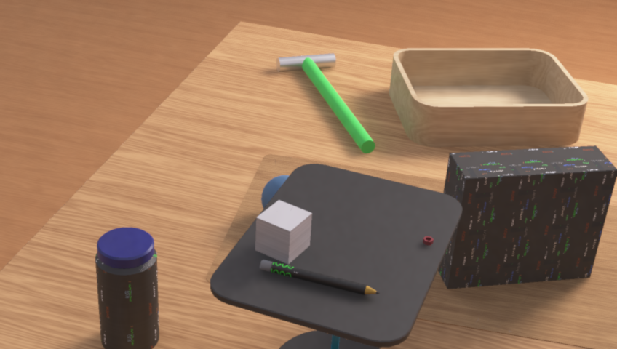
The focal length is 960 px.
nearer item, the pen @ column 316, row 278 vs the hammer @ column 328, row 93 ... The pen.
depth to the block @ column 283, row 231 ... 0.96 m.
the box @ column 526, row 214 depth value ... 1.22 m.
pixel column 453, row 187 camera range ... 1.22 m.
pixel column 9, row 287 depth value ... 1.22 m.
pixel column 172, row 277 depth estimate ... 1.25 m.
